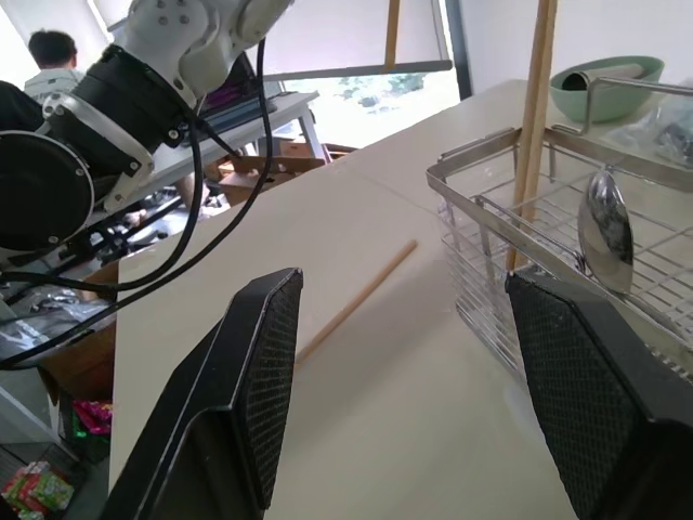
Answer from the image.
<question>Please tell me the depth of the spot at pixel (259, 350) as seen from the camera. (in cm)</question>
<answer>about 6.7 centimetres</answer>
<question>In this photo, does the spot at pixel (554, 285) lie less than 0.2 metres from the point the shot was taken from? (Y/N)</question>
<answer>Y</answer>
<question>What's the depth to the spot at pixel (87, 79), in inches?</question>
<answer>about 9.5 inches</answer>
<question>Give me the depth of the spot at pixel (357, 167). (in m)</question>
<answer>about 0.704 metres</answer>
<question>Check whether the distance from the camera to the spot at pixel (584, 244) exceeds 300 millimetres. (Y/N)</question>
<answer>N</answer>
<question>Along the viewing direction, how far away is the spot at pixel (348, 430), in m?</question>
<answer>about 0.305 metres</answer>
